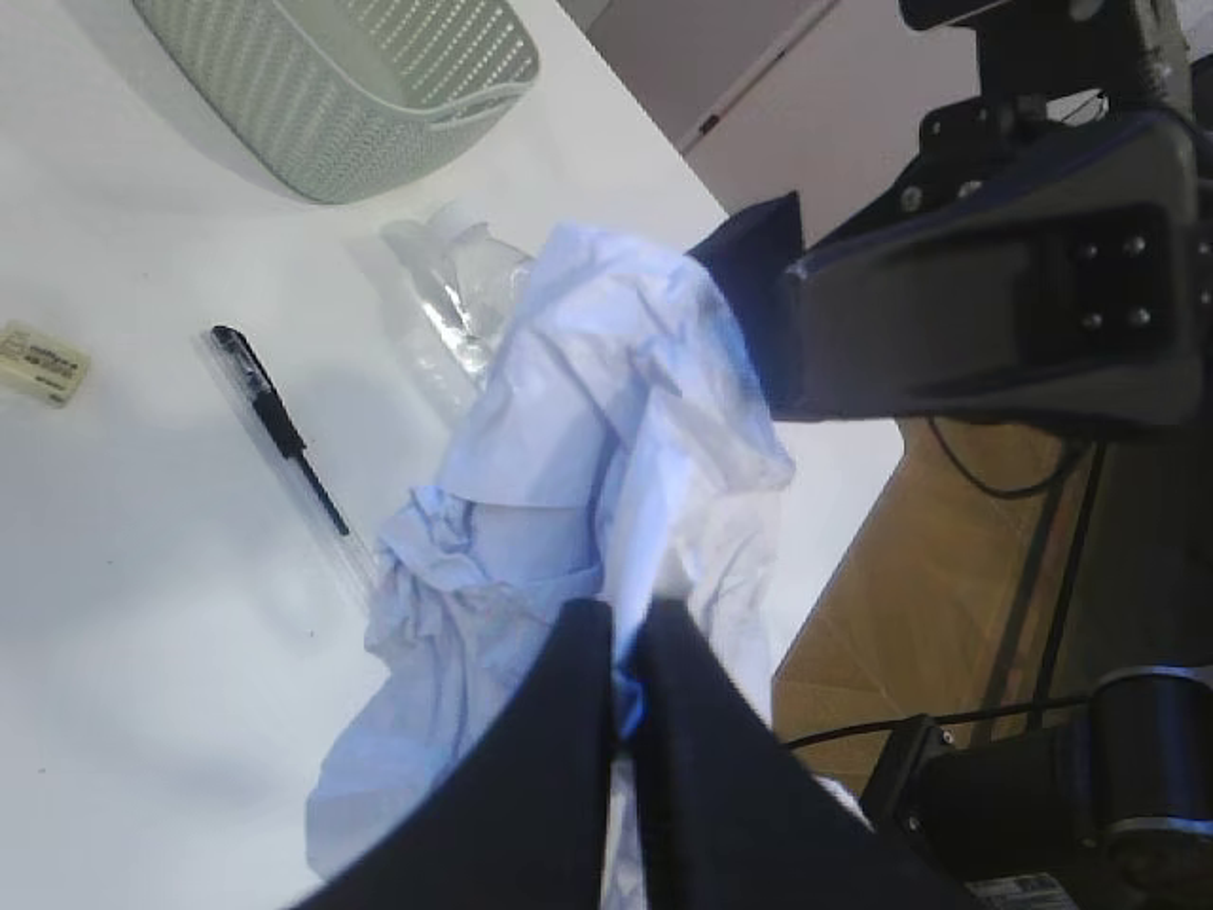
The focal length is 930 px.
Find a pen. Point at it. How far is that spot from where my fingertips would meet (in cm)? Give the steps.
Where the fingertips would meet: pixel (624, 669), depth ≈ 12.0 cm
Pen: pixel (234, 345), depth ≈ 42.4 cm
Forward = object depth - fingertip depth = 42.4 - 12.0 = 30.4 cm
Right of the fingertips ≈ -17.1 cm
Down from the fingertips ≈ -6.7 cm
Straight-line distance = √(forward² + right² + down²) = √(30.4² + (-17.1)² + (-6.7)²) = 35.5 cm
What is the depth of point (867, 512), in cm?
67.9
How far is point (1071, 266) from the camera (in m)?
0.157
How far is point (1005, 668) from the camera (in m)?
1.949
